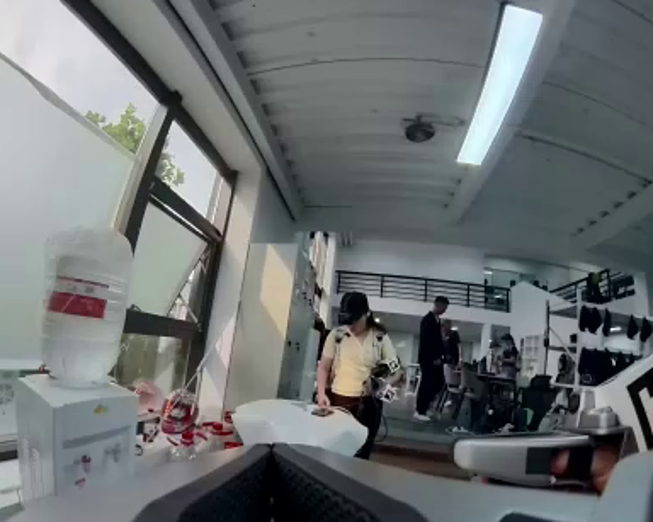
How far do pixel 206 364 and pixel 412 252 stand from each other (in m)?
4.557

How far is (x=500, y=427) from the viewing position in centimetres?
232.4

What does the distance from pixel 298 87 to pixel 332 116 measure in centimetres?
38.2

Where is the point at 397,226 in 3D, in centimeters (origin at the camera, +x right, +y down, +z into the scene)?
(88.5, -43.7, 335.6)

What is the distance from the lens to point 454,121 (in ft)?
6.681

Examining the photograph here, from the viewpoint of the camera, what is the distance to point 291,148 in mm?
2535

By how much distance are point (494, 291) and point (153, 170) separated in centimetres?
574.4

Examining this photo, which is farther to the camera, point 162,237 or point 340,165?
point 340,165

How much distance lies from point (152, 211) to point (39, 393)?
1334 mm

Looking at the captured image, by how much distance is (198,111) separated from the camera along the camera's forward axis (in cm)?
165.0

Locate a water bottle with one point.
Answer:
(87, 308)

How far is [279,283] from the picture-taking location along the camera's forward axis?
1935 millimetres

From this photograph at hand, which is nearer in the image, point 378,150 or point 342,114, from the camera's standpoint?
point 342,114

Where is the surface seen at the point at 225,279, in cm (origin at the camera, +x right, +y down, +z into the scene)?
(-81.7, 13.2, 199.4)

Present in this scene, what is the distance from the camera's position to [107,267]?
0.557 m

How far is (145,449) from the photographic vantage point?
2.860 feet

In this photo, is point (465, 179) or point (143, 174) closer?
point (143, 174)

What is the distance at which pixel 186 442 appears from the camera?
0.976 m
